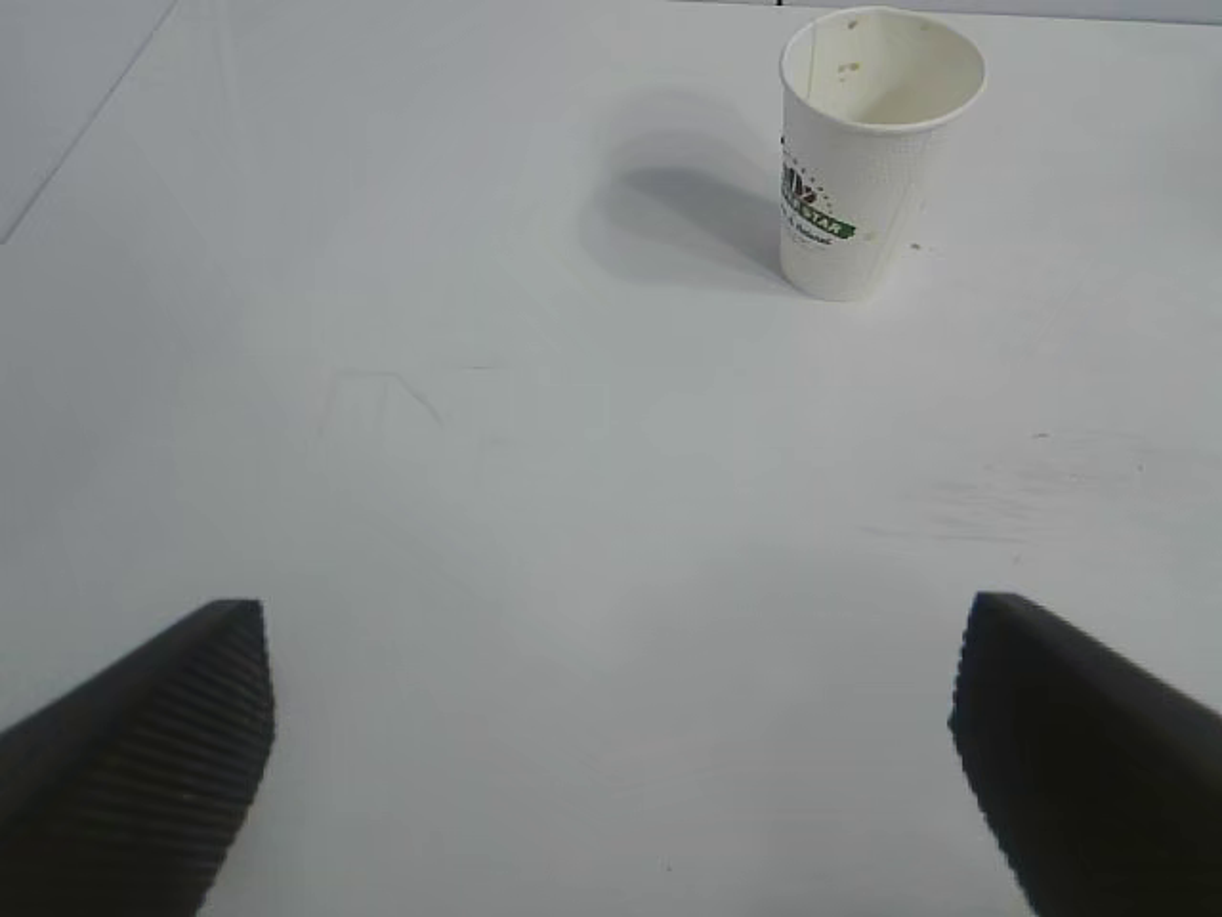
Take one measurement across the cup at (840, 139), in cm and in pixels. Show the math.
Physical span: about 6.5 cm
Endpoints: (785, 110), (923, 183)
Apparent span = sqrt((923 - 785)^2 + (183 - 110)^2) = 156 px
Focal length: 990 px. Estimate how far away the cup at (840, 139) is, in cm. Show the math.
Depth = focal length * physical span / apparent span = 990 * 6.5 / 156 = 41.2 cm
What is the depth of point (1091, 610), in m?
0.379
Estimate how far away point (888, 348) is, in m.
0.464
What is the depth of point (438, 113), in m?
0.577
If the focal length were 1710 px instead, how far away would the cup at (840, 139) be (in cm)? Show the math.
Depth = focal length * physical span / apparent span = 1710 * 6.5 / 156 = 71.2 cm
